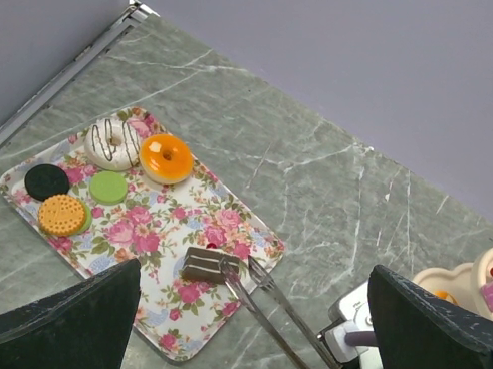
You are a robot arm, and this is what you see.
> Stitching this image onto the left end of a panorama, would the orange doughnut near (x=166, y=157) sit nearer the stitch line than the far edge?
no
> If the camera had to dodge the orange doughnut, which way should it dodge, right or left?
right
